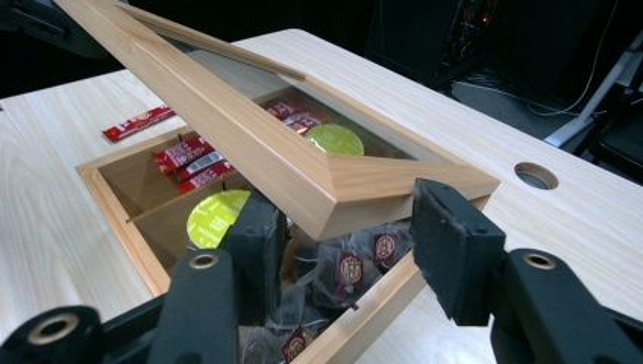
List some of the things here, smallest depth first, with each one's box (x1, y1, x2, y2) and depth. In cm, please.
wooden box: [58, 0, 497, 362], 13.6 cm
green round lid: [187, 190, 250, 249], 21.0 cm
red snack packet: [177, 159, 235, 194], 26.6 cm
red snack packet: [176, 150, 224, 182], 26.8 cm
red snack packet: [152, 136, 214, 174], 28.0 cm
red snack packet: [103, 105, 176, 143], 39.2 cm

